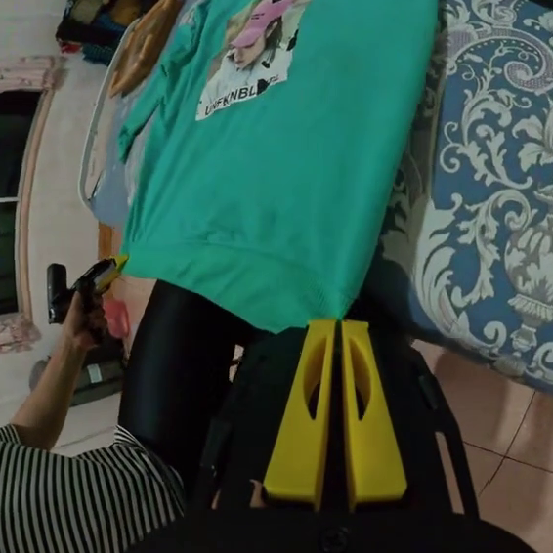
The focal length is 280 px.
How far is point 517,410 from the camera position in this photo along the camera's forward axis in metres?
0.425

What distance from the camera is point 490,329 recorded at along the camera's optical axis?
15.0 centimetres

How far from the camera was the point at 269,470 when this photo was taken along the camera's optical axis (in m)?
0.055

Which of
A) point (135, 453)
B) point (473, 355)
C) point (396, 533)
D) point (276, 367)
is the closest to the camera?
point (396, 533)

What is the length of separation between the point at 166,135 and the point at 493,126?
0.513 m

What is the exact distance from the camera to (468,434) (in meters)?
0.498

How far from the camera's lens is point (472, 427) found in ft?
1.620

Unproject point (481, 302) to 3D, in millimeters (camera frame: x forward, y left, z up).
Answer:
(155, -141, -13)

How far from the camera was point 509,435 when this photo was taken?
0.425 metres

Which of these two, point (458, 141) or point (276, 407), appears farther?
point (458, 141)

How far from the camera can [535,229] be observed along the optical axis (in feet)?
0.425

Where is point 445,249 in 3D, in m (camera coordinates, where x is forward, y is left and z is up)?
(0.174, -0.120, 0.024)

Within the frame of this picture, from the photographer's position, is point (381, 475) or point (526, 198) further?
point (526, 198)

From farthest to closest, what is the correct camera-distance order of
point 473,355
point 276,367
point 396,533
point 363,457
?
point 473,355, point 276,367, point 363,457, point 396,533

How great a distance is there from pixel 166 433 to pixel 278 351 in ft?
0.998

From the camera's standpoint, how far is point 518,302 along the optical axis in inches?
5.36

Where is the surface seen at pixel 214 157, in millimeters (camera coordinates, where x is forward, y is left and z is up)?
(354, 85, 158)

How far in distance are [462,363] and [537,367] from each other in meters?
0.518

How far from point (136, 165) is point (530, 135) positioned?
0.765 m

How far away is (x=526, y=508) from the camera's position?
13.19 inches

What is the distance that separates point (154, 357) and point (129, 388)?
2.80 inches

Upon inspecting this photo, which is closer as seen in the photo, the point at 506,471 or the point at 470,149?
the point at 470,149

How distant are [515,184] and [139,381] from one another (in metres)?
0.454
